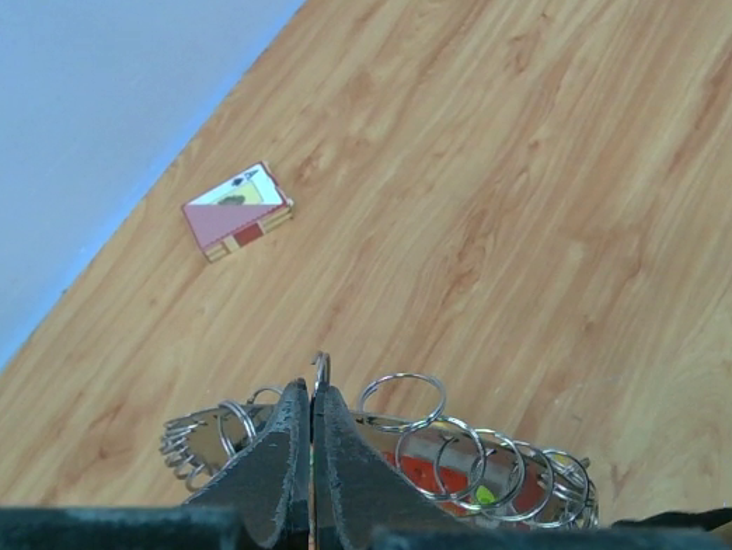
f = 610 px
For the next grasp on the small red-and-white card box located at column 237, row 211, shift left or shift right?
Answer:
left
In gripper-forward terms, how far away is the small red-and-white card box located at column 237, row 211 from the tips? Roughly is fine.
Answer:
about 14 inches
